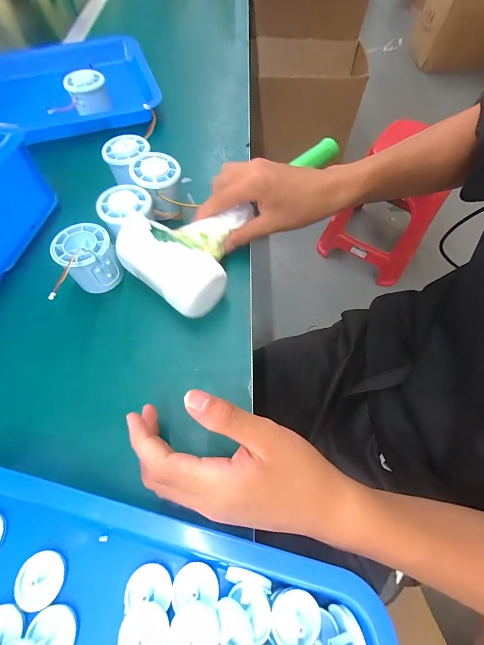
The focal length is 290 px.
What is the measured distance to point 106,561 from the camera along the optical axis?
0.213 m

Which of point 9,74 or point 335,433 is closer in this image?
point 335,433

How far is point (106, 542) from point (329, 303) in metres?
1.203

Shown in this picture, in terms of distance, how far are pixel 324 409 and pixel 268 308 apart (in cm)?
93.0

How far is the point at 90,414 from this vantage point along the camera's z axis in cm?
25.8

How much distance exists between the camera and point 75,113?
42.1cm

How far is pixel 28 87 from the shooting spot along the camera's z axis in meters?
0.551

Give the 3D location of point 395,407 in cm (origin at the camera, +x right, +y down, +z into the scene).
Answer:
(19.3, 10.6, 36.5)

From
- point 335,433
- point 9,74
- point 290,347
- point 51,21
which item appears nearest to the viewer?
point 335,433

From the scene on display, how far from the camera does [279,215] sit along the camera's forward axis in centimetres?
29.8

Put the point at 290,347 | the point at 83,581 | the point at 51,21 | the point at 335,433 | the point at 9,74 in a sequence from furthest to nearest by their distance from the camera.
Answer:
1. the point at 51,21
2. the point at 9,74
3. the point at 290,347
4. the point at 335,433
5. the point at 83,581

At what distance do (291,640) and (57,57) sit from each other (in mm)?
868

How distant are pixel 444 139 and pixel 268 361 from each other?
1.165ft

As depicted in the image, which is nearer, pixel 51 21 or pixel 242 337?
pixel 242 337

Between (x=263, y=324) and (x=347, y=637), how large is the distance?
46.70 inches

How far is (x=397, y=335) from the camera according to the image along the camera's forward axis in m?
0.394

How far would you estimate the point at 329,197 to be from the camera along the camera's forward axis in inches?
11.52

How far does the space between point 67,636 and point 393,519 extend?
0.232 m

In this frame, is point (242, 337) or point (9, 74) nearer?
point (242, 337)

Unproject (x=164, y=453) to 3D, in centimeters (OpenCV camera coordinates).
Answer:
(-5.0, 8.3, 18.7)

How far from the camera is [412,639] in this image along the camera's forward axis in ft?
1.490

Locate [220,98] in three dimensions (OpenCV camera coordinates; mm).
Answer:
(-39, -404, 510)

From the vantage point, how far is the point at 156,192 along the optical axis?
0.324m
